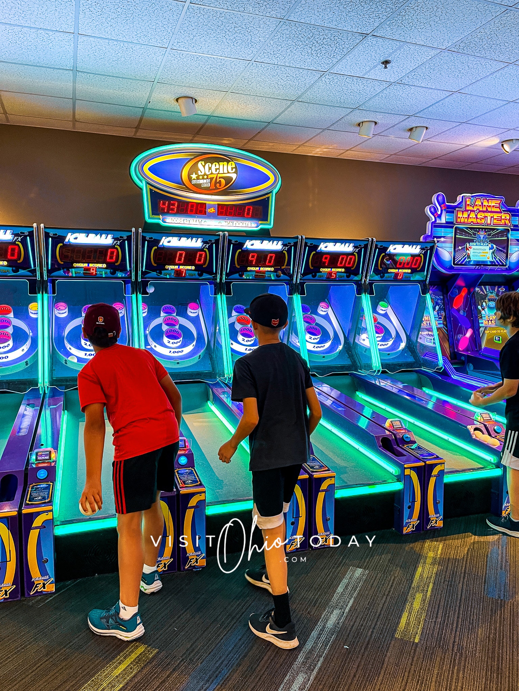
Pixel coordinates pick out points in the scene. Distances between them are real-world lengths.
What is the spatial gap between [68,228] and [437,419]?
3288mm

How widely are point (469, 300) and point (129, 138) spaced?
427cm

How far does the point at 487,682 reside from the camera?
1.83m

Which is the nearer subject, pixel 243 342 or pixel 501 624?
pixel 501 624

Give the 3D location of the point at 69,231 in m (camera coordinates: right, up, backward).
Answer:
(-1.50, 0.90, -3.80)

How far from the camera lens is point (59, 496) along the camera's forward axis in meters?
2.75

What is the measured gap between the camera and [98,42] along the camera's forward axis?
329 centimetres

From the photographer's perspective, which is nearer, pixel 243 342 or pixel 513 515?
pixel 513 515

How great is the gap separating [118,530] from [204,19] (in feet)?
9.84

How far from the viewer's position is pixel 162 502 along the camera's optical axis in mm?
2473

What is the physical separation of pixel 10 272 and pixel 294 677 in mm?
3369

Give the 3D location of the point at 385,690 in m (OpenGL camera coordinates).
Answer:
(0.47, -1.28, -1.79)

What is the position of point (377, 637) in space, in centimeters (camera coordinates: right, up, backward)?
(50, -125, -207)

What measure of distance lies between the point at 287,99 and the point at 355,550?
3816 millimetres

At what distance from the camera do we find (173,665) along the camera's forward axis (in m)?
1.91

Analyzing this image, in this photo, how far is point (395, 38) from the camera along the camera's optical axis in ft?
10.9

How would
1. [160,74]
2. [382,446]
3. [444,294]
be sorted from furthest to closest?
[444,294] > [160,74] > [382,446]

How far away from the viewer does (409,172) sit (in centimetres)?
682

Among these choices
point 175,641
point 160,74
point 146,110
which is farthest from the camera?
point 146,110

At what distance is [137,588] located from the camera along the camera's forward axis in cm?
206

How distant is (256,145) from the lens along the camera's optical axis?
5.85m

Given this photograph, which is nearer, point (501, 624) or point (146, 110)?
point (501, 624)

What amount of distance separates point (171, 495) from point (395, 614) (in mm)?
1209
